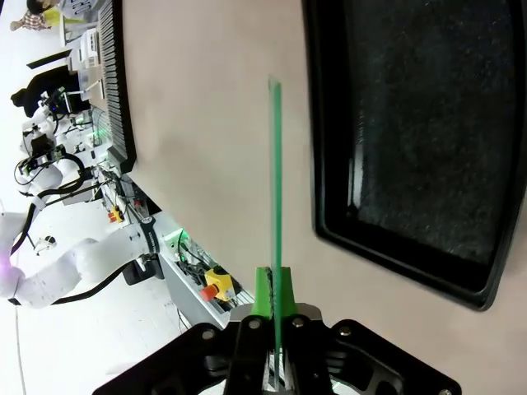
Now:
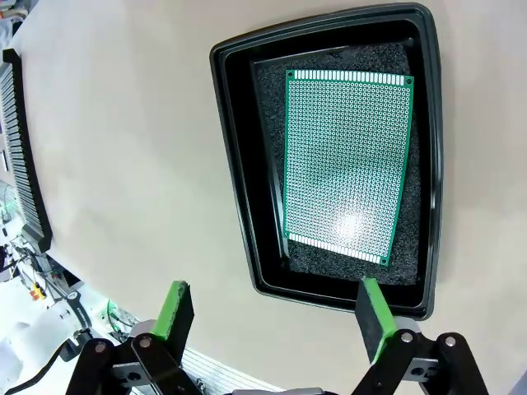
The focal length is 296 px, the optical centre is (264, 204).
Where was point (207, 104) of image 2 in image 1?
[296, 34]
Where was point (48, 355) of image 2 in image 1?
[110, 271]
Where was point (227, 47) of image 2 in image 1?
out of view
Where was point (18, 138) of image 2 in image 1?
[112, 64]
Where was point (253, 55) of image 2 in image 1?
out of view
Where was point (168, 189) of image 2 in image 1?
[249, 119]
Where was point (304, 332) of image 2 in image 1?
[356, 294]
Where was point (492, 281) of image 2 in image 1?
out of view
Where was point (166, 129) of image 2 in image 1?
[254, 58]
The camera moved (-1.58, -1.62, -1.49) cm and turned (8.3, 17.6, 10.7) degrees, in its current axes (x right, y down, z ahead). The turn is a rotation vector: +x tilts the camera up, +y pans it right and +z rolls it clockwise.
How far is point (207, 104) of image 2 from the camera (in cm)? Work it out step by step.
In image 1: (296, 34)
Lens distortion: too large to triangulate
Depth by eye ≈ 23.0 cm
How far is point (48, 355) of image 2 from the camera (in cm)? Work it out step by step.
In image 1: (110, 271)
Lens distortion: too large to triangulate
Depth by eye ≈ 61.6 cm
